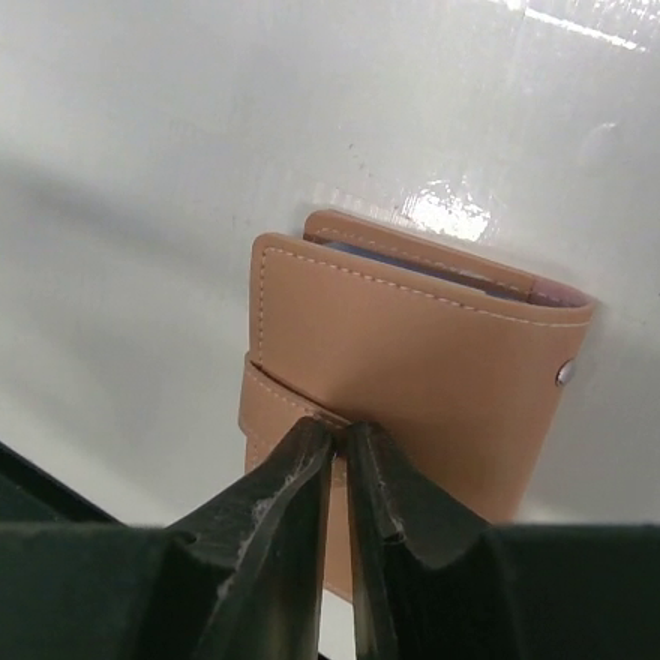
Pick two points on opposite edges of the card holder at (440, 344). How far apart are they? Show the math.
Actual size ≈ 8.0 cm
Edges: (249, 329), (558, 398)
Size in the image = sqrt((558 - 249)^2 + (398 - 329)^2) = 317 px
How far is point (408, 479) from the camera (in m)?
0.10
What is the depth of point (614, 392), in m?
0.14
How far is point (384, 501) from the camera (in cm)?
8.8
